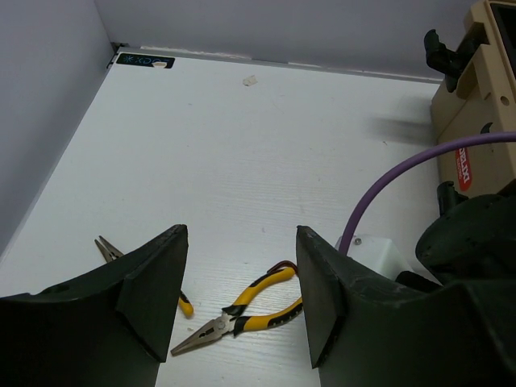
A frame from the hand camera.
approach-axis distance from the jaw tips to the yellow-handled pliers at (231, 322) ... 3 cm
